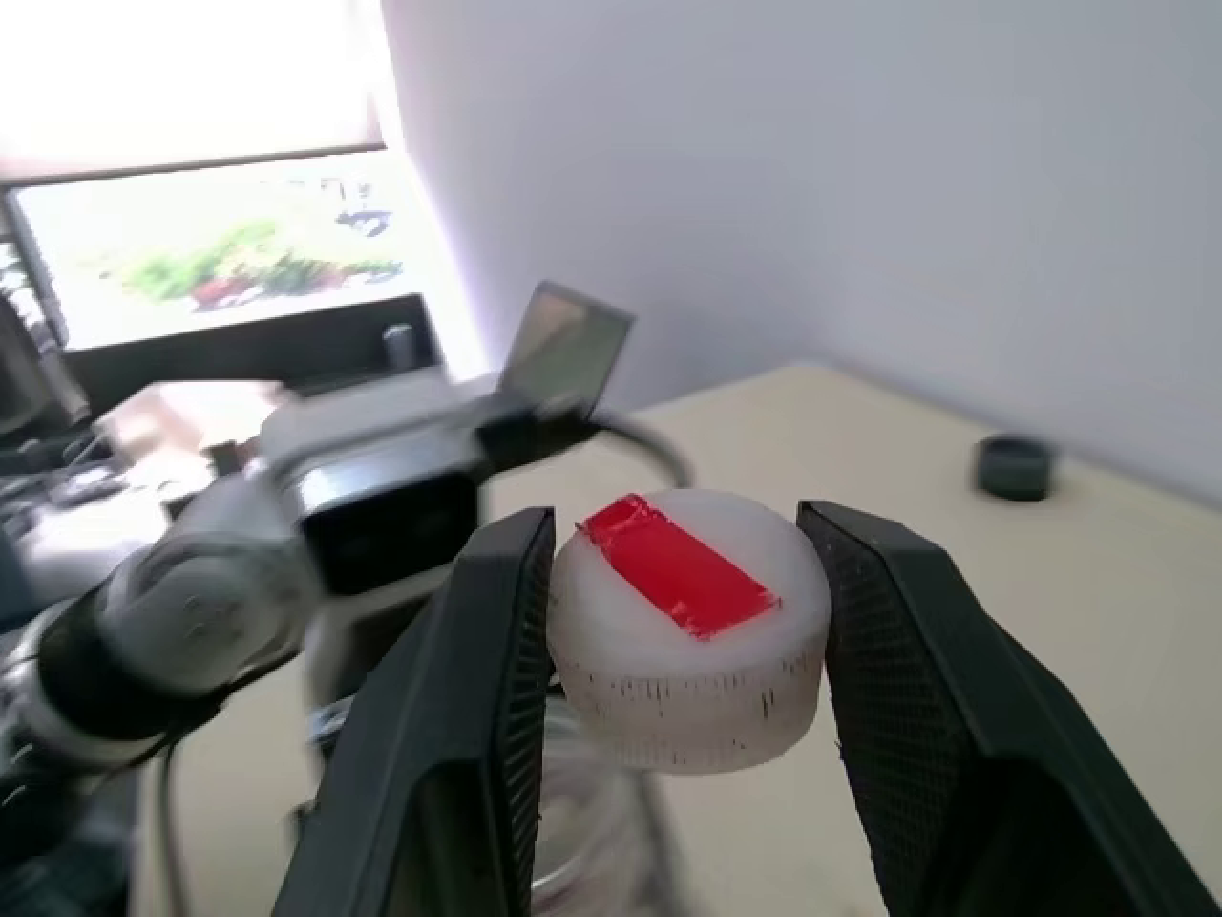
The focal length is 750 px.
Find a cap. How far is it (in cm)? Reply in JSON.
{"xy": [678, 610], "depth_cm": 8.4}
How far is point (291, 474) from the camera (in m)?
0.16
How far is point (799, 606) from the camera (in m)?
0.08
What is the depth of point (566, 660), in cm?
8.8
